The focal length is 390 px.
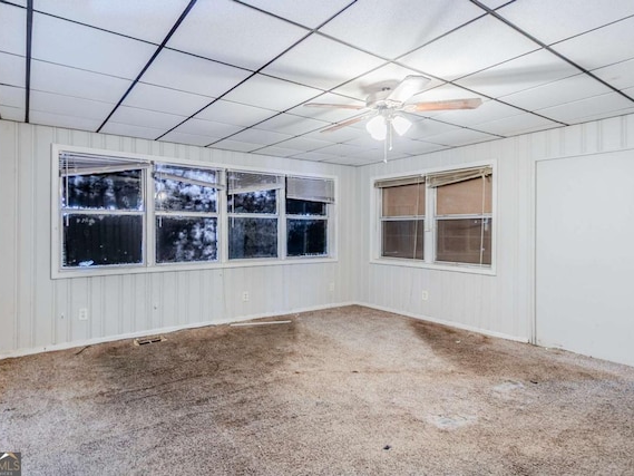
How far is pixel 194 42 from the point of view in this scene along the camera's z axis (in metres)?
2.23

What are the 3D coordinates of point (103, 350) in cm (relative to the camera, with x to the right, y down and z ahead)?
(-218, 115, 391)

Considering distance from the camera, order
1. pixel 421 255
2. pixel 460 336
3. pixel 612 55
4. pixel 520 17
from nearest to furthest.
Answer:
pixel 520 17 < pixel 612 55 < pixel 460 336 < pixel 421 255

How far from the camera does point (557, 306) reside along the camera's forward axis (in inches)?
165

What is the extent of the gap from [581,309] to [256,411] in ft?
11.2

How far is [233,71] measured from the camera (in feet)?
8.67

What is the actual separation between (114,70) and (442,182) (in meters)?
4.01

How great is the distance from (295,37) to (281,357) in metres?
2.80

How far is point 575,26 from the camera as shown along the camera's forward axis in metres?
2.10

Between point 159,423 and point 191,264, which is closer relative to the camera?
point 159,423

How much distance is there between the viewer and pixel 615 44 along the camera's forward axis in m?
2.30

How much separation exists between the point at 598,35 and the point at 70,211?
4639mm

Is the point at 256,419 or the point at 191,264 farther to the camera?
the point at 191,264

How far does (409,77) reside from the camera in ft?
7.90

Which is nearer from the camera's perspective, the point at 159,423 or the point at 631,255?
the point at 159,423

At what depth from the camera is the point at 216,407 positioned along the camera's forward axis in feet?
8.84

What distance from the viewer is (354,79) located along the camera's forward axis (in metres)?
2.78

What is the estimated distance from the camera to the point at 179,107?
11.0 feet

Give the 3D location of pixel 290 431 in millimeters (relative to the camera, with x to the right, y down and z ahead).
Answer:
(-166, 1189, 2385)

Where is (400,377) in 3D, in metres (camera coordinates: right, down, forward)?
(0.70, 1.18, 3.31)

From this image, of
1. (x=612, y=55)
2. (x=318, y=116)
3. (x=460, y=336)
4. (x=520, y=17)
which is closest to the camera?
(x=520, y=17)

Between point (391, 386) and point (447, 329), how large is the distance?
6.74 ft

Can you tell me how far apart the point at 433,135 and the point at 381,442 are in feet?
10.7
